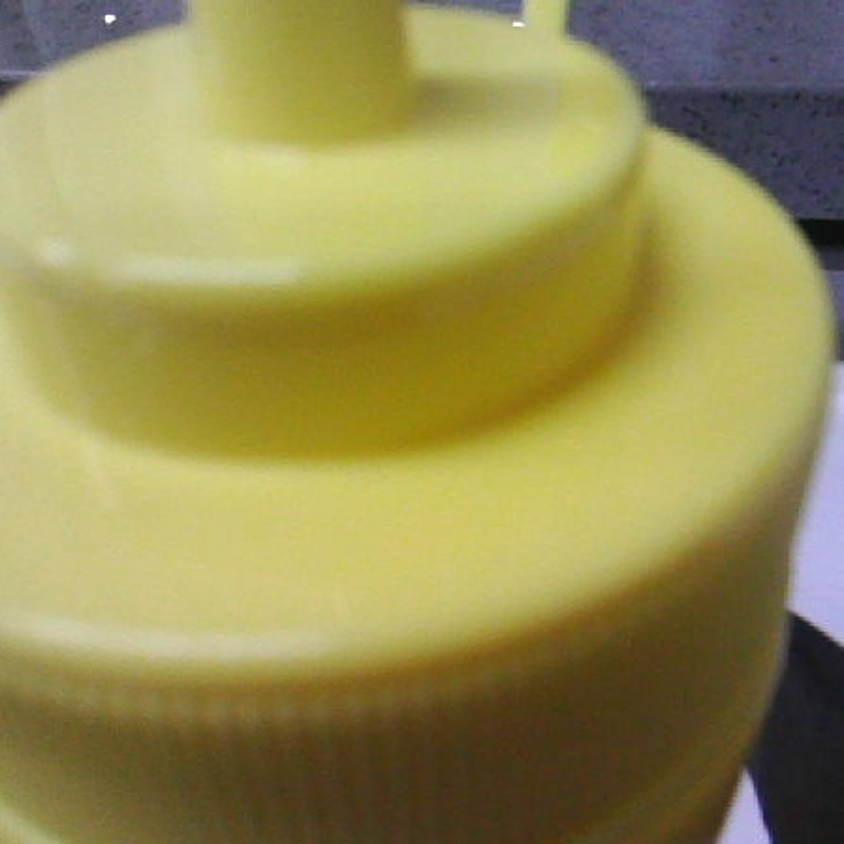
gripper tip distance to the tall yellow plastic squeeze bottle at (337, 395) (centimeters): 7
